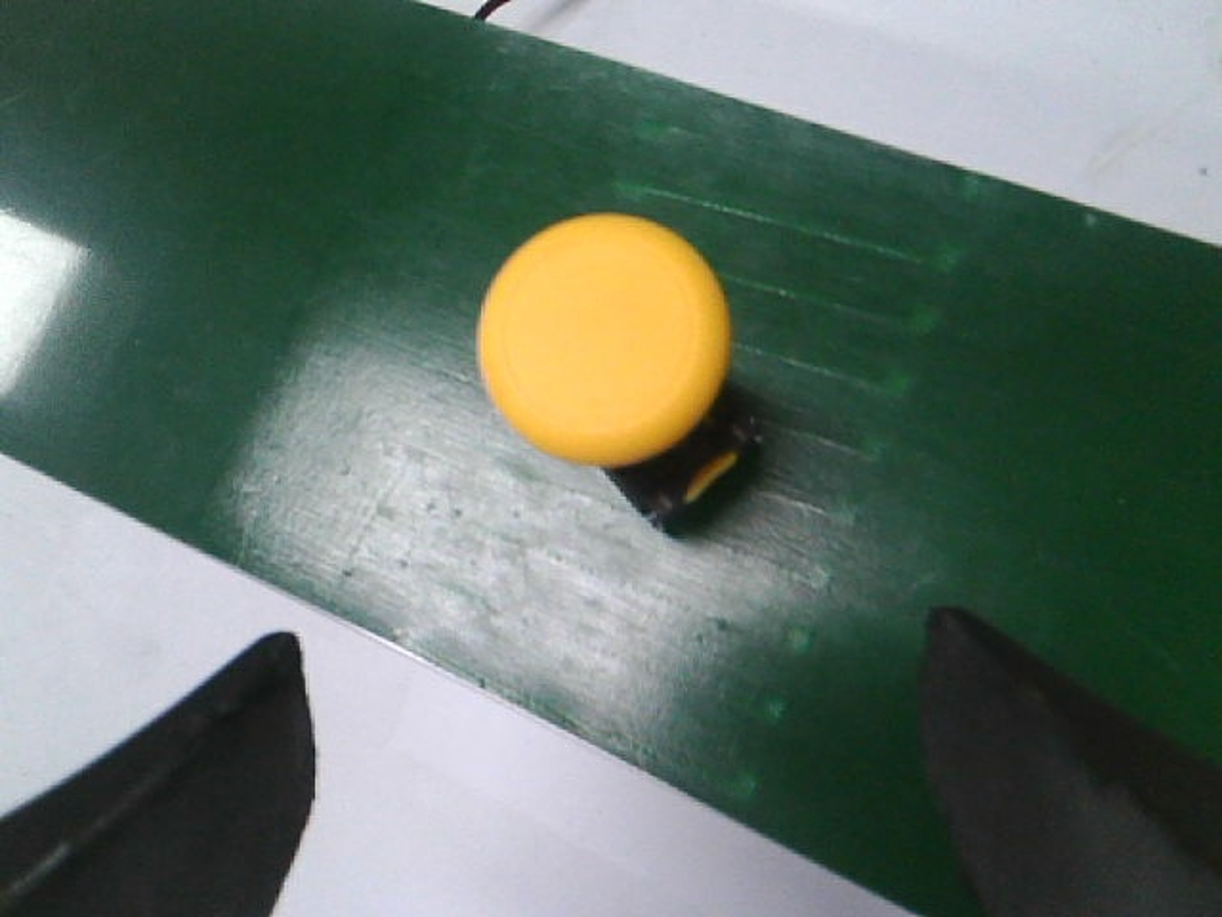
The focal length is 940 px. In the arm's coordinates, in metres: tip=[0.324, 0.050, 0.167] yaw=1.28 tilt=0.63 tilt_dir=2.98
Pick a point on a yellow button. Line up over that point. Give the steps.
Yellow button: at (604, 323)
Going straight down, the gripper lands at: (665, 691)
Error right in the picture ≈ -0.003 m
Error up in the picture ≈ 0.052 m
Picture right, in the arm's axes = (cos(yaw), sin(yaw)) = (cos(1.28), sin(1.28)) = (0.287, 0.958)
Picture up, in the arm's axes = (-sin(yaw), cos(yaw)) = (-0.958, 0.287)
Move = error right * picture right + error up * picture up = -0.003 * (0.287, 0.958) + 0.052 * (-0.958, 0.287) = (-0.051, 0.012) m
Goal = tip + move = (0.324, 0.050) + (-0.051, 0.012) = (0.273, 0.062) m
Length of the move = sqrt((-0.051)^2 + 0.012^2) = 0.052 m
Lined up already (within 0.02 m)? 0.052 >= 0.02, so no
